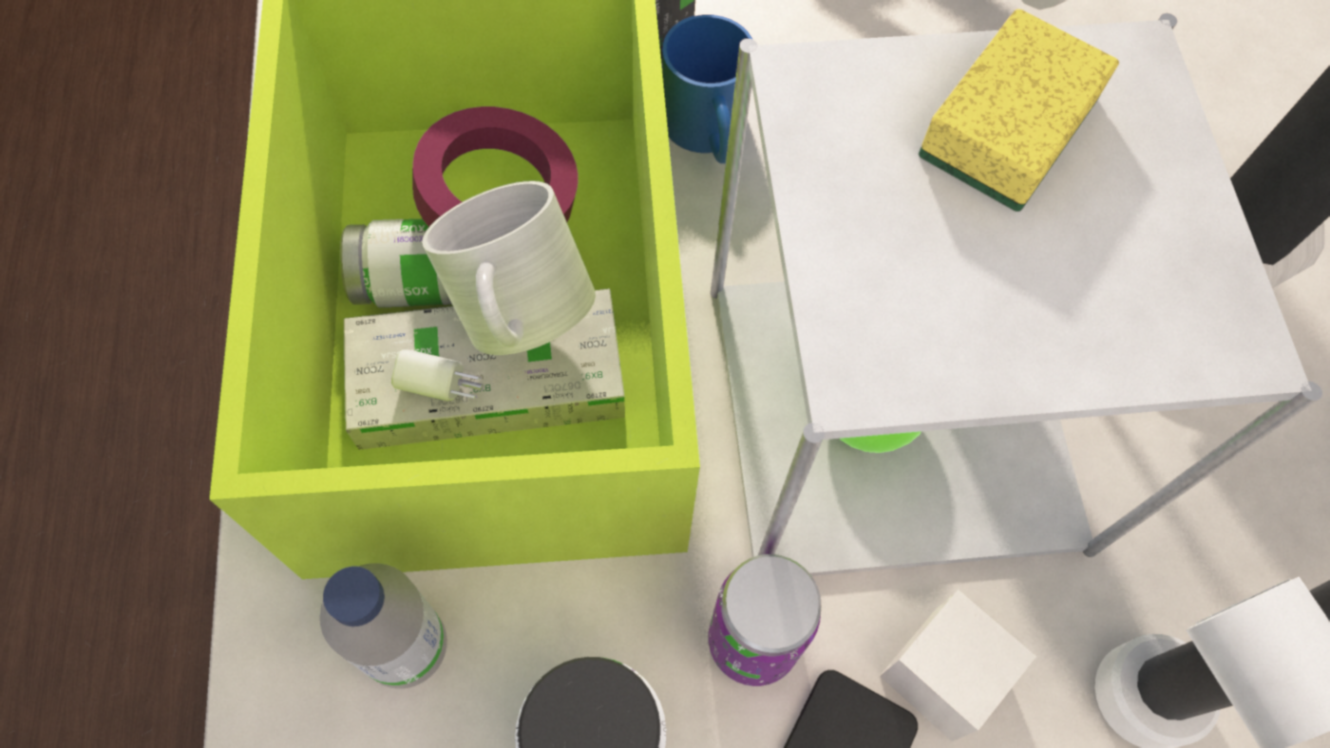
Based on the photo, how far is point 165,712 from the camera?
129.5cm

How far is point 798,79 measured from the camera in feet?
1.855

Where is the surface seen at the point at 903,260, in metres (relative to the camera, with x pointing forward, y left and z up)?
(0.519, -0.116, 0.055)

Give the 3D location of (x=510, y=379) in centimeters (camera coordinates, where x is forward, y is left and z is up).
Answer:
(73.9, 10.7, -0.4)

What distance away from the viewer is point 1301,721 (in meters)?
0.434

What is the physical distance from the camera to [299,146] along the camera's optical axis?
0.731 meters

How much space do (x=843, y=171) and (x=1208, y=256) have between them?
183 millimetres

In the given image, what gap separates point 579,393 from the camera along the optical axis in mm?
736

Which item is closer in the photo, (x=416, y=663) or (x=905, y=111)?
(x=905, y=111)

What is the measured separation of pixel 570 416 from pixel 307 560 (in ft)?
0.649

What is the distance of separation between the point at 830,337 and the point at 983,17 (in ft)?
1.866

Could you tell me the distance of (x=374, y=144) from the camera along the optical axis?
867mm

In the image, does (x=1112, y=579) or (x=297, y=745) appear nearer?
(x=297, y=745)

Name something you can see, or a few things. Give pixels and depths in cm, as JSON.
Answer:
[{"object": "bottle", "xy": [382, 625], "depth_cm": 59.1}, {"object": "plug", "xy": [431, 376], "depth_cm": 70.9}]

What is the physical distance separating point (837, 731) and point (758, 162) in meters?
0.444

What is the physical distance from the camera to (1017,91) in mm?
526

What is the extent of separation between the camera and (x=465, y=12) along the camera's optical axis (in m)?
0.761

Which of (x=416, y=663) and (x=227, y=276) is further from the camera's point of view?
(x=227, y=276)
